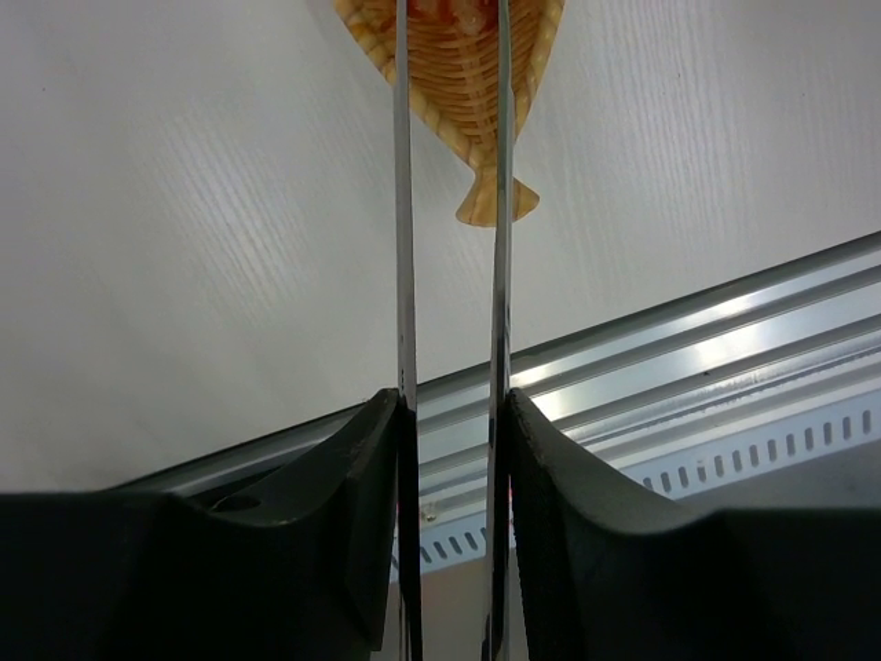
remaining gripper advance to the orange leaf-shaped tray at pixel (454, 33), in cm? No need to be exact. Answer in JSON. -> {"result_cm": 14}
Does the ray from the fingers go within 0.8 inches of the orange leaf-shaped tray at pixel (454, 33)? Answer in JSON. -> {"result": false}
